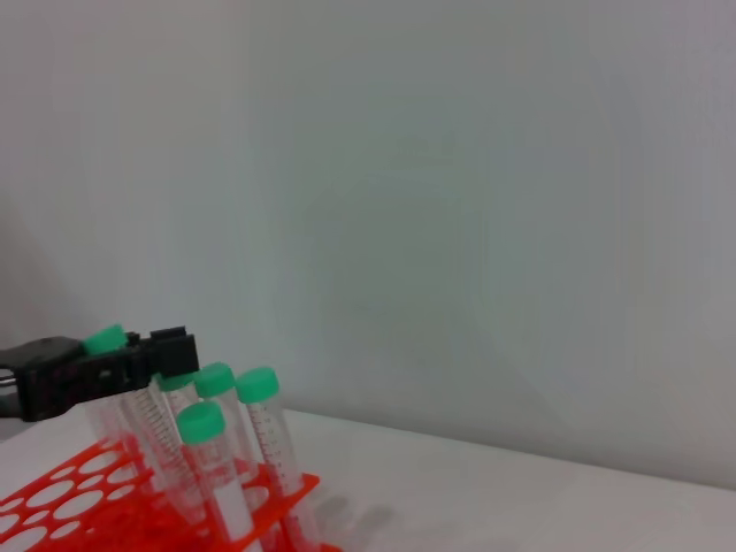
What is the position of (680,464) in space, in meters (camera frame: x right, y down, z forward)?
(0.164, 0.101, 0.380)

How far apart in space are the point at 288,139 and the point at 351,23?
0.091m

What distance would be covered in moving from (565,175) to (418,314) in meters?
0.136

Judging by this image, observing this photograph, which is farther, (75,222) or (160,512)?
(75,222)

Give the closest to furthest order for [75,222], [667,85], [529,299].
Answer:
[667,85] < [529,299] < [75,222]

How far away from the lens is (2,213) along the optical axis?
0.715 metres

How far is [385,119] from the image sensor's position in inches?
15.98

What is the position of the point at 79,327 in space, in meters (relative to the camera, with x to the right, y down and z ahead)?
(-0.300, 0.050, 0.712)

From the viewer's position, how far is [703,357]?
352 mm

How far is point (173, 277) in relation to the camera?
1.927 feet

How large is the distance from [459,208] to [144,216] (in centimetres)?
30.0

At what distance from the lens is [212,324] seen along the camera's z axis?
1.903ft

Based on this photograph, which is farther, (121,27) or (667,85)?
(121,27)

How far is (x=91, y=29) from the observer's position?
532 millimetres

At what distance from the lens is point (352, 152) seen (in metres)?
0.429

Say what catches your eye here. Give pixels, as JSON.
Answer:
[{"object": "rack", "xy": [70, 506]}]

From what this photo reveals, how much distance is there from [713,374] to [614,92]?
14.9 centimetres

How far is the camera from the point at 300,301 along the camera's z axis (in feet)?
1.659
